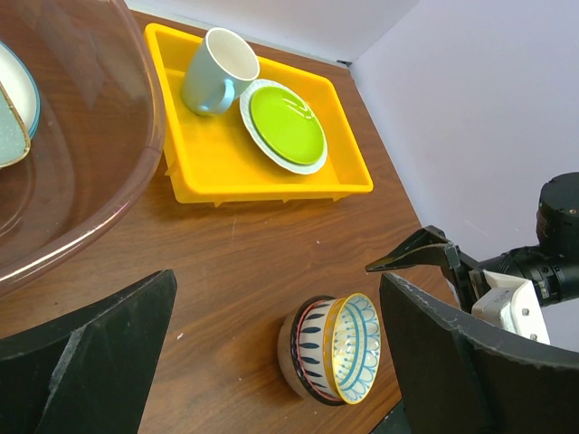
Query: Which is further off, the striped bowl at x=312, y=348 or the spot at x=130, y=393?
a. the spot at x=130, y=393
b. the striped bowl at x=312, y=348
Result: b
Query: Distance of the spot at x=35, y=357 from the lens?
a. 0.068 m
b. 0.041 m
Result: a
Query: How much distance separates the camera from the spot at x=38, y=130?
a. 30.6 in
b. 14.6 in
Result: b
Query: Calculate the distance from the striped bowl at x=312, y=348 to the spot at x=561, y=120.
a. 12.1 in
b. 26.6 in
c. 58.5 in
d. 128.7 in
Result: b
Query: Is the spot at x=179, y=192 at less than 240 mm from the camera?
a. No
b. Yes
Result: a
